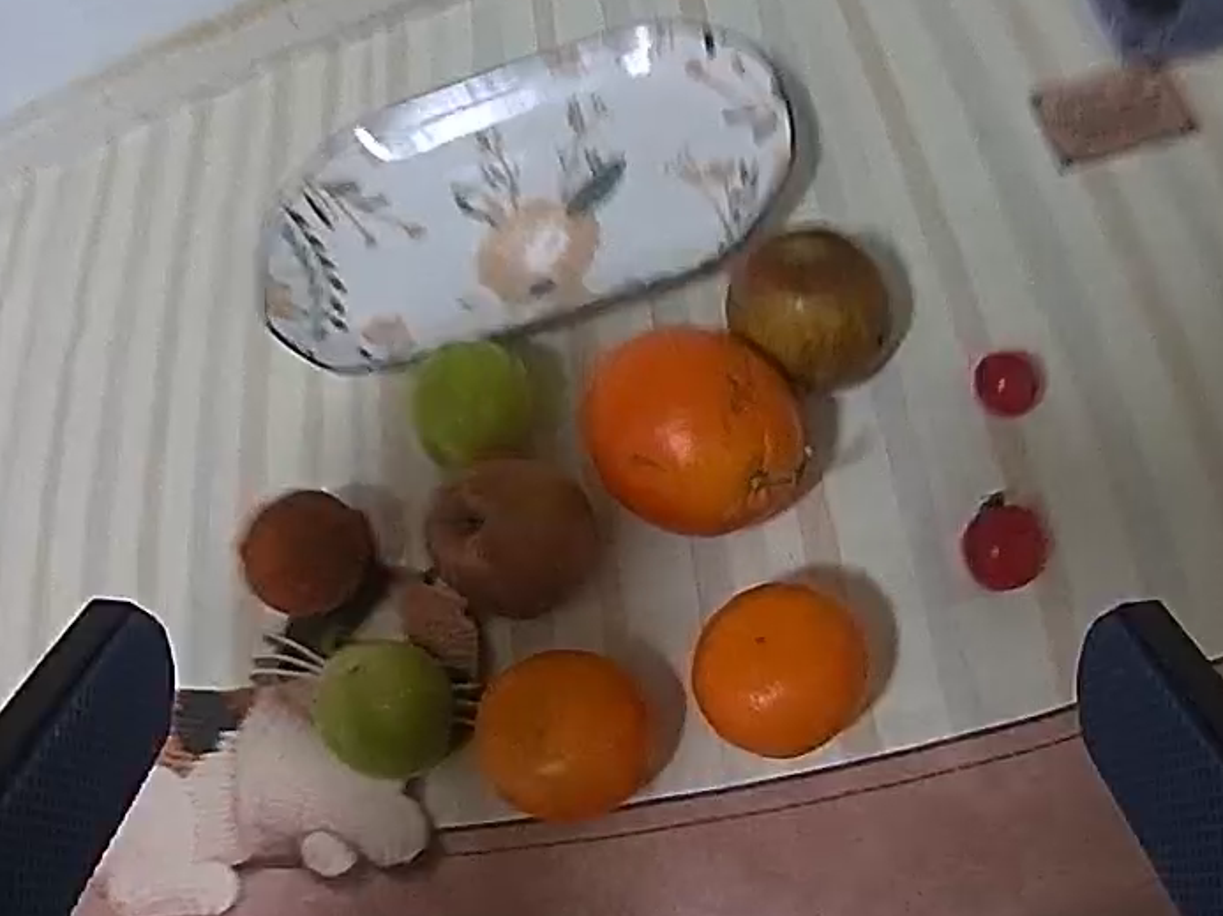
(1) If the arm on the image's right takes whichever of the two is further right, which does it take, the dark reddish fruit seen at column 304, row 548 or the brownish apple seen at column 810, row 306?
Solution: the brownish apple
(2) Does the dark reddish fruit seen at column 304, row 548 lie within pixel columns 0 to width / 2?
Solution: yes
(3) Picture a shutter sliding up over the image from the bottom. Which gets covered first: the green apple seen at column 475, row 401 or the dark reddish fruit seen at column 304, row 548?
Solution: the dark reddish fruit
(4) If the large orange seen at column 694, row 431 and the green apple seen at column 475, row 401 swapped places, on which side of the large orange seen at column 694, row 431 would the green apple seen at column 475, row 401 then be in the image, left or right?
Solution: right
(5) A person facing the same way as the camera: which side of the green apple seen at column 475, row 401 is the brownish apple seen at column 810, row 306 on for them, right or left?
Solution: right
